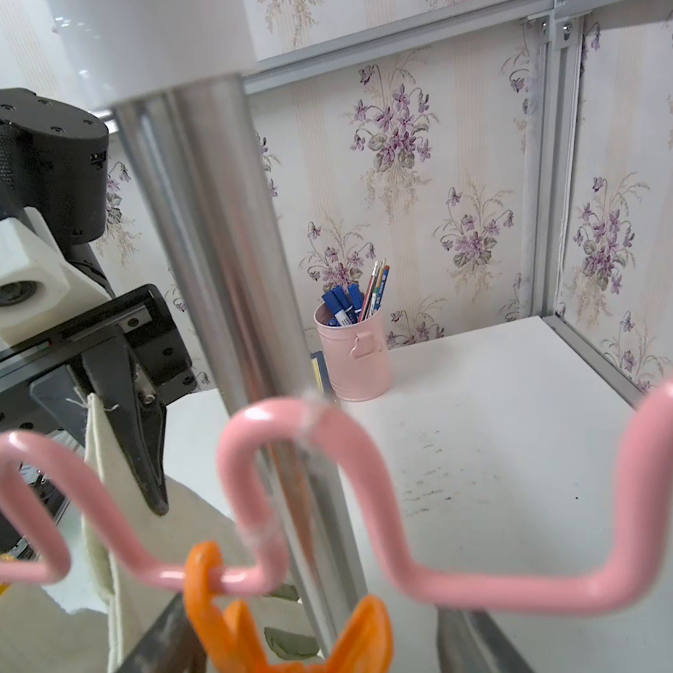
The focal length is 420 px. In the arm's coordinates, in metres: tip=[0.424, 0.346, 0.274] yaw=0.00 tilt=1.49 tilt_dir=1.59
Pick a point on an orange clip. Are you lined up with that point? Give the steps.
Orange clip: at (289, 668)
Going straight down, the gripper lands at: (318, 600)
Error right in the picture ≈ -0.006 m
Error up in the picture ≈ -0.011 m
Picture right, in the arm's axes = (cos(yaw), sin(yaw)) = (cos(0.00), sin(0.00)) = (1.000, 0.000)
Picture up, in the arm's axes = (-sin(yaw), cos(yaw)) = (0.000, 1.000)
Move = error right · picture right + error up · picture up = -0.006 · (1.000, 0.000) + (-0.011) · (0.000, 1.000) = (-0.006, -0.011) m
Target = tip + move = (0.424, 0.346) + (-0.006, -0.011) = (0.418, 0.335) m
Length of the move = √((-0.006)² + (-0.011)²) = 0.013 m
Lined up (within 0.02 m)? 0.013 < 0.02, so yes
